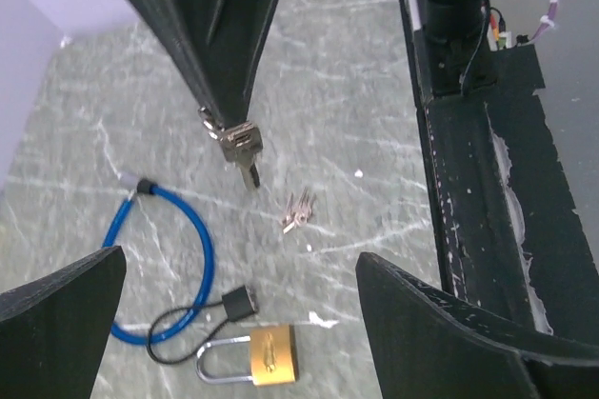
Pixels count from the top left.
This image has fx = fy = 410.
(1) The gripper needs to line up with the padlock at (272,350); what side-to-side move does that take? Roughly is fine. Don't use digits.
Solution: right by one inch
